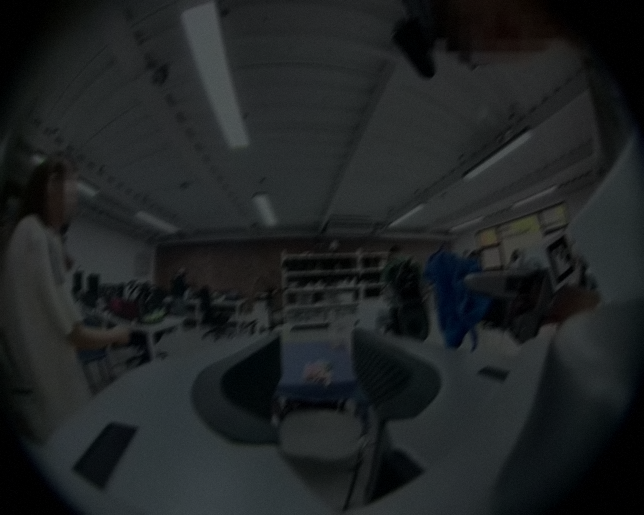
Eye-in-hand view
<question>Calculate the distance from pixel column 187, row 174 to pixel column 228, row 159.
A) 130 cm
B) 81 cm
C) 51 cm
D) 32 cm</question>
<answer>B</answer>
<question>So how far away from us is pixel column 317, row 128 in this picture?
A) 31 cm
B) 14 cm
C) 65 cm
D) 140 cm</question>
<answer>D</answer>
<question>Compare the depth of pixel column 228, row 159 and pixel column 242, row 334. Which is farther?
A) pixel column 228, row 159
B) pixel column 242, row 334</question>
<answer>B</answer>
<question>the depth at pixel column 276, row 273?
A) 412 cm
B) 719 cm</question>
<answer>A</answer>
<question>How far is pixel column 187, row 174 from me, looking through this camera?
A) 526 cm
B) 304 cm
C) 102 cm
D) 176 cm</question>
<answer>D</answer>
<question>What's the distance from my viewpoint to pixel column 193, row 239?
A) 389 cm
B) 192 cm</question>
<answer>A</answer>
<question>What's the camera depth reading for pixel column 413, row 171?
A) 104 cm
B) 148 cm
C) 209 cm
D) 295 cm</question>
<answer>C</answer>
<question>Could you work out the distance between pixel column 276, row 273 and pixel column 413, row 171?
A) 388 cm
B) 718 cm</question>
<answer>A</answer>
